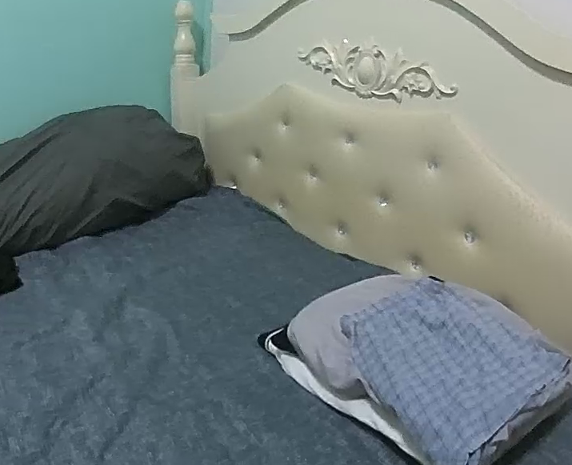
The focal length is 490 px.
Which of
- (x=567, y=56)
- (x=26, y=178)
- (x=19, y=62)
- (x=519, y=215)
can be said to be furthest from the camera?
(x=19, y=62)

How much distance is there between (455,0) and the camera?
726mm

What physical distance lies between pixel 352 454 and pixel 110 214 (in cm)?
81.5

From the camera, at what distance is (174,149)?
1196mm

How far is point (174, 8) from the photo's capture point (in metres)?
1.363

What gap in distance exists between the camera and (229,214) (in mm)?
1188

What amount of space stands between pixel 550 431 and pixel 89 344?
70.0 cm

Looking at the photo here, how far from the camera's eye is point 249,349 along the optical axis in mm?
740

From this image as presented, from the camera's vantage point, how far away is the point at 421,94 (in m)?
0.837

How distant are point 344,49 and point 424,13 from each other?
201 mm

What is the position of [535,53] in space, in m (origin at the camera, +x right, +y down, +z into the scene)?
(0.367, -0.292, 0.645)

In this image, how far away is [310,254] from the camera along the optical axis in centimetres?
103.5

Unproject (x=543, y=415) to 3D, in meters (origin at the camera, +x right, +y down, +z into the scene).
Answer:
(0.306, 0.195, 0.491)

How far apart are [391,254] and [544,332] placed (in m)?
0.334

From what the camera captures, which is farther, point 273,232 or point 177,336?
point 273,232

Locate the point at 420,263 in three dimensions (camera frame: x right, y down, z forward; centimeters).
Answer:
(24.9, 5.1, 89.6)

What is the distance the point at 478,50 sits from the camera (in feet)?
2.387

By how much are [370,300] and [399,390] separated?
180mm

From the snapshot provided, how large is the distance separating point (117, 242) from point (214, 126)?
436mm

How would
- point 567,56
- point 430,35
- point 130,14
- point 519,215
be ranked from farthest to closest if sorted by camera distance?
point 130,14 > point 430,35 > point 519,215 > point 567,56

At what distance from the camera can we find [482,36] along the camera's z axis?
0.715 metres

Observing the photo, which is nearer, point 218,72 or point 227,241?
point 227,241

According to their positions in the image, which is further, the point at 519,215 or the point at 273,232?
the point at 273,232
